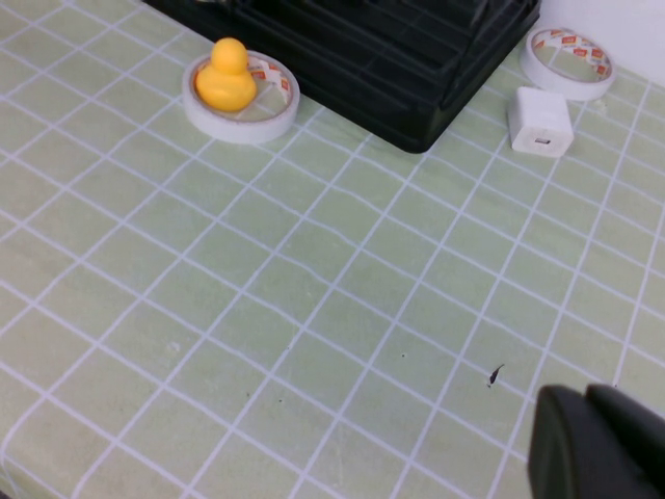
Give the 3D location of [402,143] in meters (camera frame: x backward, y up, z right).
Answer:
(-0.515, 0.098, 0.059)

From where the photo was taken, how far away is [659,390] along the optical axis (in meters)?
0.422

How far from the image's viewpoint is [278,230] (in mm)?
446

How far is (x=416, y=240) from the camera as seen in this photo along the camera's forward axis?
1.517 ft

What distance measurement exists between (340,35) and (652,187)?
29.4cm

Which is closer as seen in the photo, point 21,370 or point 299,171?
point 21,370

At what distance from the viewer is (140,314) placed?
15.29 inches

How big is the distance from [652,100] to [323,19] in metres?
0.336

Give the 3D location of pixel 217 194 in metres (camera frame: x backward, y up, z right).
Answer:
(-0.455, 0.050, -0.081)

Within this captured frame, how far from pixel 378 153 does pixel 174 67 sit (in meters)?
0.185

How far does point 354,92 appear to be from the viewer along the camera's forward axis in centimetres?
51.3

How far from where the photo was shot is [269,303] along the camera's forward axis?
0.409 meters

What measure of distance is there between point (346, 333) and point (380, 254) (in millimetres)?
72

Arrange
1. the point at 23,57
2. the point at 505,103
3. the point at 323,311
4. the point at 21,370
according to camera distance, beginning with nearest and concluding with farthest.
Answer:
the point at 21,370 → the point at 323,311 → the point at 23,57 → the point at 505,103

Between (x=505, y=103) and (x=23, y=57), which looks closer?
(x=23, y=57)

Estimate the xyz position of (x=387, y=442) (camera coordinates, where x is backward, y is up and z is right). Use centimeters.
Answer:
(-36.8, -10.4, 3.3)

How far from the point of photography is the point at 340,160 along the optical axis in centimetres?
49.8

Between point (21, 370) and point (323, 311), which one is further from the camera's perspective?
point (323, 311)

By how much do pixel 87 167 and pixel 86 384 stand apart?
0.167 m

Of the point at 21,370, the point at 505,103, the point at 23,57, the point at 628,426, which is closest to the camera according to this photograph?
the point at 628,426

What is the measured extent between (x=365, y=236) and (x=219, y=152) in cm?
13.0

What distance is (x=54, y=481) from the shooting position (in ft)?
1.068

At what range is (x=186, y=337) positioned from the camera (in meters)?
0.385
